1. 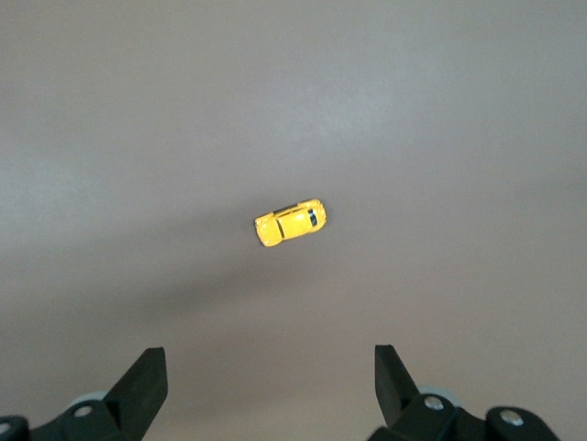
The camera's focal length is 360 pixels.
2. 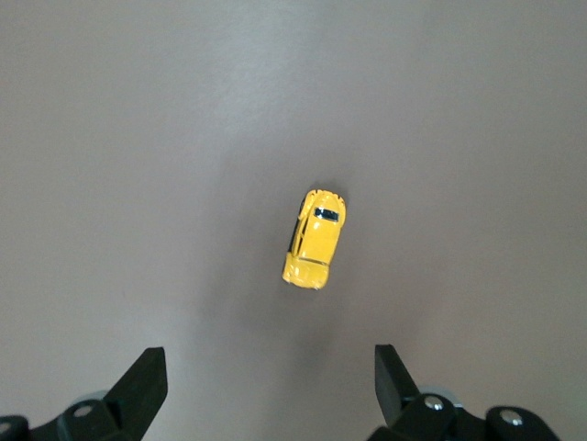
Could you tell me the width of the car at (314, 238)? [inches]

1.8

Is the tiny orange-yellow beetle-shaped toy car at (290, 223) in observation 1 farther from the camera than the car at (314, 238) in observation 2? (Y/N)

Y.

